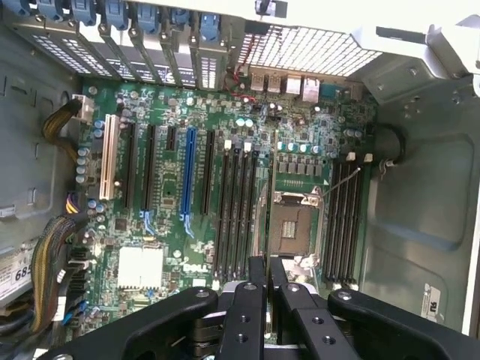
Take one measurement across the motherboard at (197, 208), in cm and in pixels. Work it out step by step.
True size ≈ 30.5 cm
Edges: (85, 206), (365, 211)
Size in the image = √((365 - 85)² + (211 - 206)²) = 280 px
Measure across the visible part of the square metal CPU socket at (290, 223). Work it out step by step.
True size ≈ 5.4 cm
Edges: (289, 254), (292, 206)
Size in the image = √((292 - 289)² + (254 - 206)²) = 48 px
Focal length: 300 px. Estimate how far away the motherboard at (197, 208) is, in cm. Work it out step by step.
Distance from the camera = focal length × true size / size in the image = 300 × 30.5 / 280 = 32.7 cm
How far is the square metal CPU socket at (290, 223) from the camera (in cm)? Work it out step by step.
Distance from the camera = focal length × true size / size in the image = 300 × 5.4 / 48 = 33.8 cm
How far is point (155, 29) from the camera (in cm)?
19.8
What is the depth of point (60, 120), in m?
0.237
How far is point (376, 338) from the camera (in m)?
0.091
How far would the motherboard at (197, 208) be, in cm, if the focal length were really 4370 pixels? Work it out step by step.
Distance from the camera = focal length × true size / size in the image = 4370 × 30.5 / 280 = 476.0 cm
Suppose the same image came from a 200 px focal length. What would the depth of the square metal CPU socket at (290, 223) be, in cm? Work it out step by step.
Distance from the camera = focal length × true size / size in the image = 200 × 5.4 / 48 = 22.5 cm
